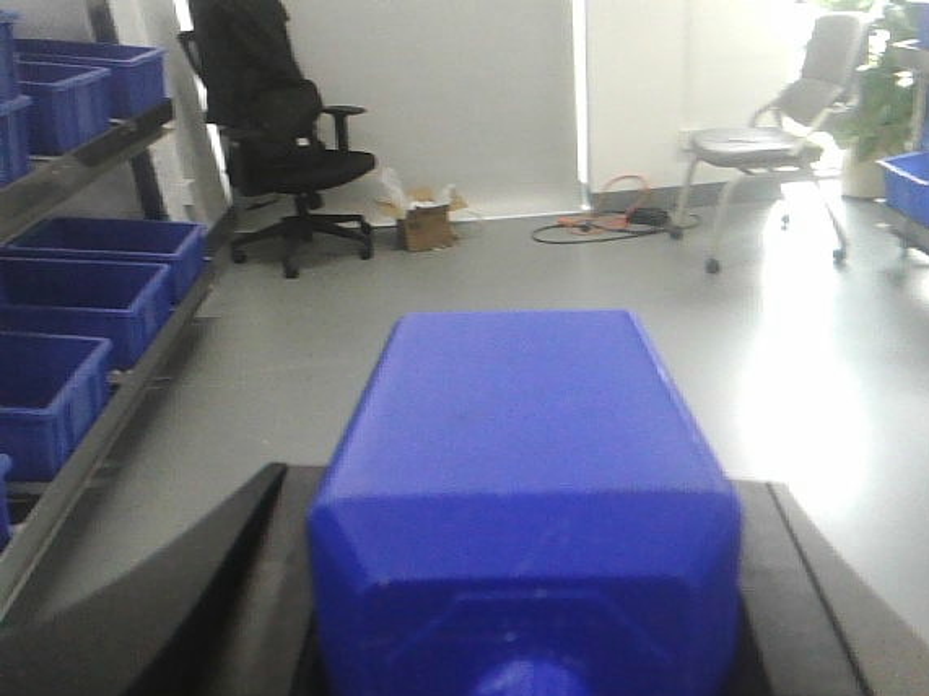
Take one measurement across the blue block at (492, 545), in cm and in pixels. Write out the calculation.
Physical size ≈ 4.1 cm
Edges: (311, 545), (737, 545)
Size in pixels = 737 - 311 = 426 px
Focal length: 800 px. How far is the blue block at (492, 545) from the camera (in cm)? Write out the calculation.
Depth = focal length × physical size / size in pixels = 800 × 4.1 / 426 = 7.7 cm
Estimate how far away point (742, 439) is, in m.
2.00
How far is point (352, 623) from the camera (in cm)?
7.5
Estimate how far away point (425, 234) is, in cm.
345.0
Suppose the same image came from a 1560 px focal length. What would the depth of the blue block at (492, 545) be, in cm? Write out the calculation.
Depth = focal length × physical size / size in pixels = 1560 × 4.1 / 426 = 15.0 cm
